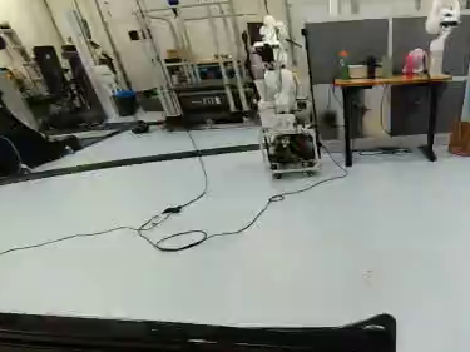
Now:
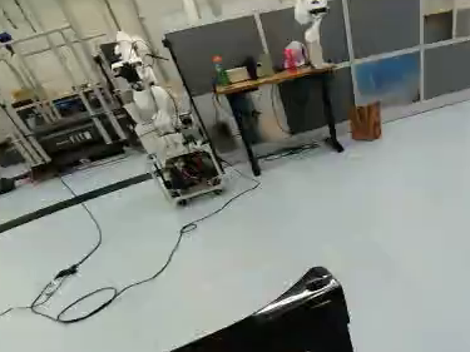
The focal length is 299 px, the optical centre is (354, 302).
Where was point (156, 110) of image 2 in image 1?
[279, 90]
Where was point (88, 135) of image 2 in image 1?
[218, 101]
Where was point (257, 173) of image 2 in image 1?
[349, 164]
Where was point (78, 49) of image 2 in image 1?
[229, 23]
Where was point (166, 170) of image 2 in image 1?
[272, 145]
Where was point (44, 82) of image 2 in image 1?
[194, 46]
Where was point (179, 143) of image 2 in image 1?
[290, 123]
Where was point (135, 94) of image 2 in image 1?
[267, 73]
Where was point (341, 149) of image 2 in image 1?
[434, 159]
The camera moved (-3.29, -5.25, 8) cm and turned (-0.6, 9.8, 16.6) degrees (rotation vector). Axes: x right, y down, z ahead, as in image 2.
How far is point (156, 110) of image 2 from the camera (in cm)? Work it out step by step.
In image 1: (279, 90)
Lens distortion: small
Corrected for the turn = (279, 90) rotated by (0.6, -9.8, -16.6) degrees = (157, 109)
Shift in x = 157 - 156 = 1 px, too small to triangulate
Depth by eye ~ 216.5 cm
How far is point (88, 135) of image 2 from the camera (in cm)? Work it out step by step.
In image 1: (218, 101)
Lens distortion: too large to triangulate
Depth by eye ~ 412.2 cm
